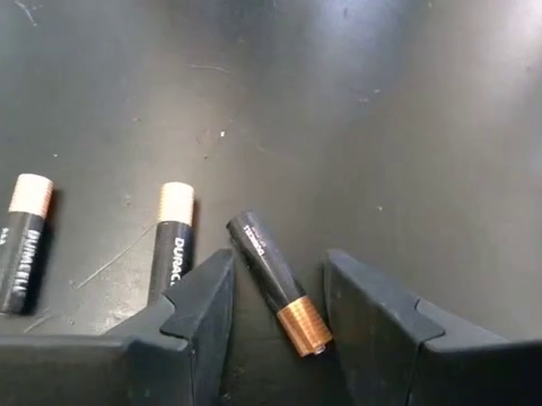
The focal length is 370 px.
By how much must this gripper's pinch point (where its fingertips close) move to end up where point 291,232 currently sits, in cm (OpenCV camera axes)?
(0.3, -1.3, -1.4)

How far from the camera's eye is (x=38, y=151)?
108 mm

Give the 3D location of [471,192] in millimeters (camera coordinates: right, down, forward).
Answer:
(58, -3, 110)

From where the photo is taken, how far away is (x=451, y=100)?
0.119 m

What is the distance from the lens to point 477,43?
12.6 cm

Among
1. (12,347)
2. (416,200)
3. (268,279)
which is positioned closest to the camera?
(12,347)

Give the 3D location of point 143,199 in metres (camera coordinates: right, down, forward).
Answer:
(-0.037, -0.001, 0.104)

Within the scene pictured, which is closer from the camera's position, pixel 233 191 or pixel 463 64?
pixel 233 191

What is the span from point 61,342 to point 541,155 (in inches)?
5.18

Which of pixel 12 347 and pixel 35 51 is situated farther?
pixel 35 51

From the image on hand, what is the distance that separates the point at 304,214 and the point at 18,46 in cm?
11.3

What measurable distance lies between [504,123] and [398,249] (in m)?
0.054

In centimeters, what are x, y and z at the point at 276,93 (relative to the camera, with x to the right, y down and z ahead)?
(0.1, -3.3, 11.2)

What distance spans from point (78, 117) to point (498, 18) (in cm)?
14.3

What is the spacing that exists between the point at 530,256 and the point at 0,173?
0.494 feet

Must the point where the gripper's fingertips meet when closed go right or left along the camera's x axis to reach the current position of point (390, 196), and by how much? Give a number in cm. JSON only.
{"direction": "right", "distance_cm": 3.3}

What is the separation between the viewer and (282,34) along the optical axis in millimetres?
125

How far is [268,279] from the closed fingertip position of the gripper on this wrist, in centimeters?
2.3

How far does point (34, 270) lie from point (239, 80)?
8.1 centimetres

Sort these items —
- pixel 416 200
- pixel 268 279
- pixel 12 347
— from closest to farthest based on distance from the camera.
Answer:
pixel 12 347 < pixel 268 279 < pixel 416 200

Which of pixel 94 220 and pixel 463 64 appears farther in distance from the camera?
pixel 463 64

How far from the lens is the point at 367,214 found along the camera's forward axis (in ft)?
0.348

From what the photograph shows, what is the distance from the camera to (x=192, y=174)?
107 millimetres

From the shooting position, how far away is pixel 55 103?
11.3 cm

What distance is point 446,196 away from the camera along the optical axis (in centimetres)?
11.0

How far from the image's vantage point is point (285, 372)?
88 mm
